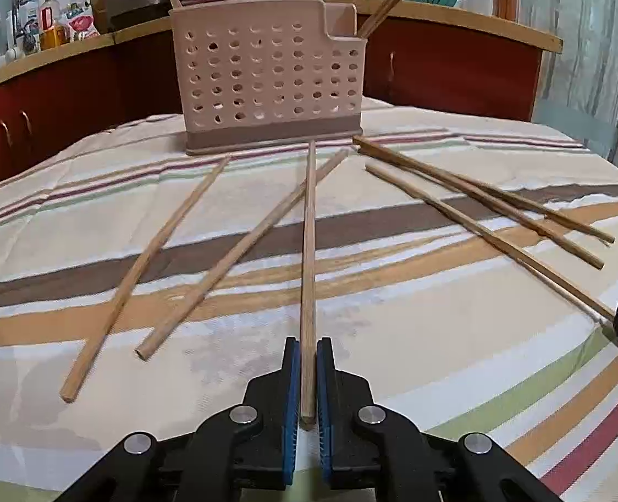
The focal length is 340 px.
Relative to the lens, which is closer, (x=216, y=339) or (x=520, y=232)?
(x=216, y=339)

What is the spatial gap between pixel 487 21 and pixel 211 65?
586mm

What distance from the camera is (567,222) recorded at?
211mm

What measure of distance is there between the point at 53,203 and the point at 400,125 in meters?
0.38

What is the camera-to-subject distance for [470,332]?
0.14 metres

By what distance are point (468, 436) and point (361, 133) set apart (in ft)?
1.08

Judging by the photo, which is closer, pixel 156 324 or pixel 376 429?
pixel 376 429

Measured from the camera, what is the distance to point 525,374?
0.12 m

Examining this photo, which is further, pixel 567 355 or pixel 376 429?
pixel 567 355

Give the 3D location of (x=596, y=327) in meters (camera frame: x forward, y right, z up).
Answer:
(0.135, 0.161, -0.040)

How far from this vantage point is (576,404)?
0.10m

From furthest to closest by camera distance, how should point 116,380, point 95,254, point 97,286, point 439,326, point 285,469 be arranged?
point 95,254, point 97,286, point 439,326, point 116,380, point 285,469

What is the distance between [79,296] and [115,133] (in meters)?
0.41

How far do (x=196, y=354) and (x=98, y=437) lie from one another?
5.6cm

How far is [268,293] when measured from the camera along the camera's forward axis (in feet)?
0.53

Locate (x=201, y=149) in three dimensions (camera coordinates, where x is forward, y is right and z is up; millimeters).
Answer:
(308, -104, 100)

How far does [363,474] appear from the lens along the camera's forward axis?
0.06 m

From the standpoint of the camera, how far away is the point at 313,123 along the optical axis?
320mm

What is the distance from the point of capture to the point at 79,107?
67.7cm

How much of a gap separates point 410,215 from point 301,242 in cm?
7.7

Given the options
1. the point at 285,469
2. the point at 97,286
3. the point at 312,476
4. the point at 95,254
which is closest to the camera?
the point at 285,469

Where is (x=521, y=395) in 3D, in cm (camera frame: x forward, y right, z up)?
(11.2, 8.9, -5.9)

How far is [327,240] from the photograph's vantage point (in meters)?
0.20
